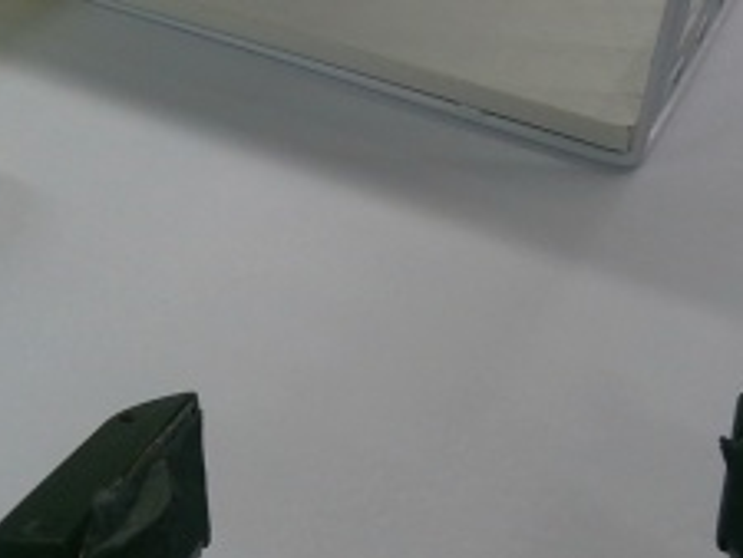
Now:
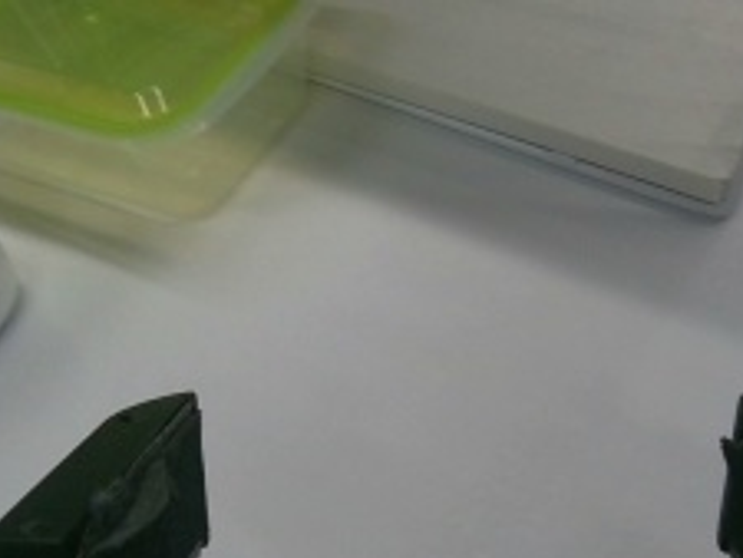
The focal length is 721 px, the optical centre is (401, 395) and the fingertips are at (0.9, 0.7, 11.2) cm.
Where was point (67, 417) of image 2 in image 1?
out of view
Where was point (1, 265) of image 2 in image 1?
out of view
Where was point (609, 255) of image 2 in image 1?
[515, 209]
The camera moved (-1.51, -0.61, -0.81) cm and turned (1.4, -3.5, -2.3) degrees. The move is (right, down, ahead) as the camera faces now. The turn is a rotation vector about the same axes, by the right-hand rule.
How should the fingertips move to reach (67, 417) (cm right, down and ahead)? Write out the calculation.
Same point in image 1: out of view, so can't triangulate
Estimated depth ≈ 22.5 cm
Right of the camera = (x − centre x) × depth ÷ focal length = (67 − 401) × 22.5 ÷ 721 = -10.4 cm
Down from the camera = (y − centre y) × depth ÷ focal length = (417 − 395) × 22.5 ÷ 721 = 0.7 cm
From the fingertips = (right, down, depth) − fingertips = (-10.4, 0.7, 22.5) − (0.9, 0.7, 11.2) = (-11.3, 0.0, 11.3) cm
Is that point where the fingertips would close? no
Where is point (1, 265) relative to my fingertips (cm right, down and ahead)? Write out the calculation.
Same point in image 1: out of view, so can't triangulate
Estimated depth ≈ 23.5 cm
Right of the camera ≈ -13.2 cm
Down from the camera ≈ -4.3 cm
From the fingertips = (right, down, depth) − fingertips = (-13.2, -4.3, 23.5) − (0.9, 0.7, 11.2) = (-14.1, -5.0, 12.3) cm
Is that point where the fingertips would close? no
